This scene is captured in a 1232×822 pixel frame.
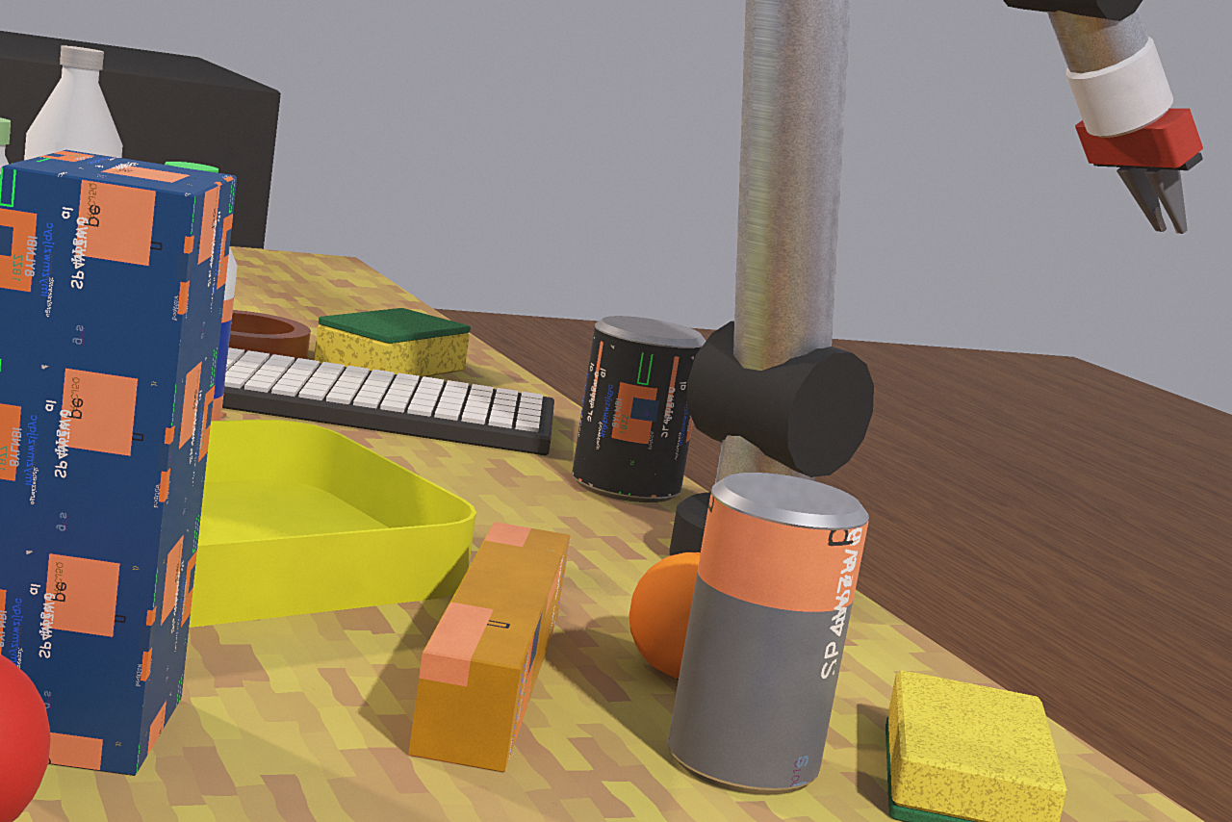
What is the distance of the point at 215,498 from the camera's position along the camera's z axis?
0.980 meters

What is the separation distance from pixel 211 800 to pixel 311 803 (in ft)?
0.120

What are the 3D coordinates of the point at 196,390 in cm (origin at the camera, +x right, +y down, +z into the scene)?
(-15.8, -0.8, 65.0)

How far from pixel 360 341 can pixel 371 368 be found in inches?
0.90

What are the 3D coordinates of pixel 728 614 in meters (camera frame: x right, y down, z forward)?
(0.045, 0.083, 0.699)

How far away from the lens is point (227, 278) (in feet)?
3.280

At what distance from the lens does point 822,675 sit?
0.706m

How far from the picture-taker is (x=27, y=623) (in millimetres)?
629

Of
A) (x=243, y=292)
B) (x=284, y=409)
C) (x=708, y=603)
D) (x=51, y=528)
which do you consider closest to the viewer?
(x=51, y=528)

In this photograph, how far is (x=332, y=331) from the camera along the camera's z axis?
1.357 metres

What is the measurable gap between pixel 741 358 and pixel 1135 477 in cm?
416.5

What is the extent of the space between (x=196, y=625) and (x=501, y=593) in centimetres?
14.7

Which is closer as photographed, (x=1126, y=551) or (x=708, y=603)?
(x=708, y=603)

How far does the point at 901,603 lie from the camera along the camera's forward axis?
133.65 inches

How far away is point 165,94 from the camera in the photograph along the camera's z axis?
2.511 m

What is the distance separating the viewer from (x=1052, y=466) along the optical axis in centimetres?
486.2

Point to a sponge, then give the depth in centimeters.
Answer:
[969,754], 71.5 centimeters

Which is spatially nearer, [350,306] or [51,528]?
[51,528]
